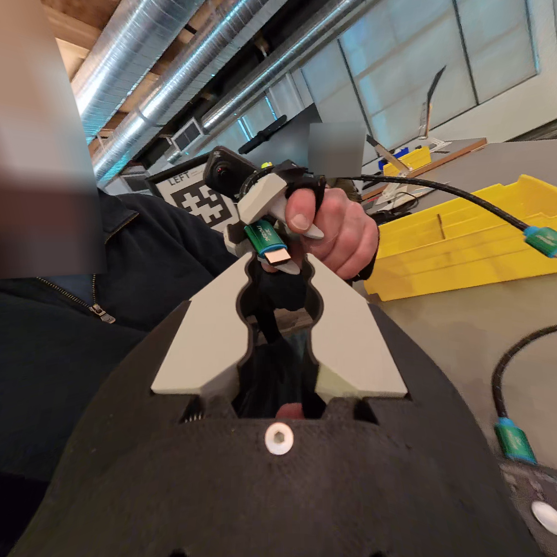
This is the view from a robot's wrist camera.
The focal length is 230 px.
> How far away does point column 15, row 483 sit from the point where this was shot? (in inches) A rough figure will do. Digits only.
8
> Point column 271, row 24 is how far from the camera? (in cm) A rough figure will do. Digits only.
350
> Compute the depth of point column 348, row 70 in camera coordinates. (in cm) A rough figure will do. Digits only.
411
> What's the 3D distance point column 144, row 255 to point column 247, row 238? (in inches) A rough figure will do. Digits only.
11
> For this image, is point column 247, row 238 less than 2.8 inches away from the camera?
nope
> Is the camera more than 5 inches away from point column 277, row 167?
yep
